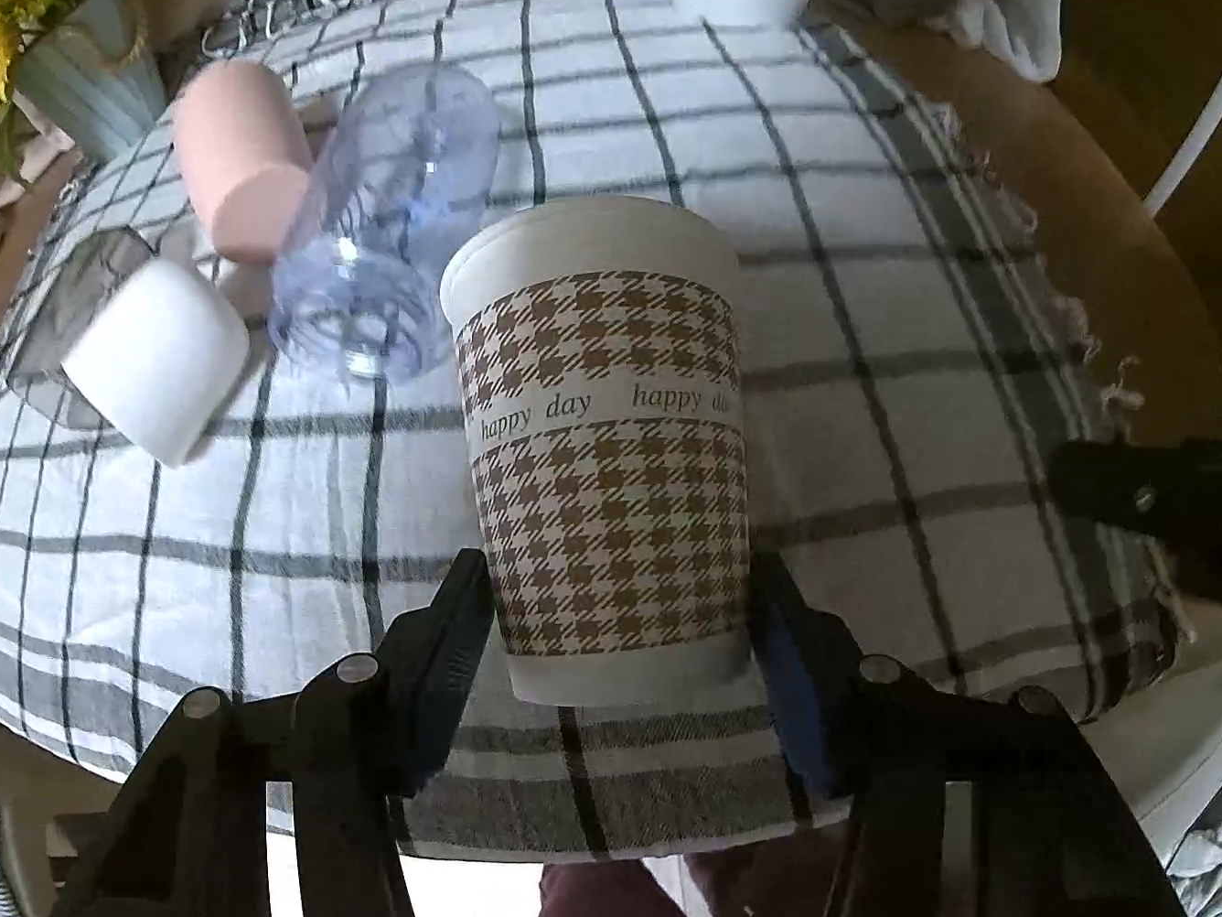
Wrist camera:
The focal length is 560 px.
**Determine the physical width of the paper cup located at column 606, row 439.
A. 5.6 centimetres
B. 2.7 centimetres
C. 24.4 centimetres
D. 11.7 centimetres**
A

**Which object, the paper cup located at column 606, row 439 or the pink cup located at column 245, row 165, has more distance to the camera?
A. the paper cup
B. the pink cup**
B

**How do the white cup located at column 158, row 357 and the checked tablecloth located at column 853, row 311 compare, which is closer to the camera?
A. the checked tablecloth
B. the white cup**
B

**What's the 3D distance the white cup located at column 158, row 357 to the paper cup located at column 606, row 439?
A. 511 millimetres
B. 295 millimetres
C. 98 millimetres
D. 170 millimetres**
D

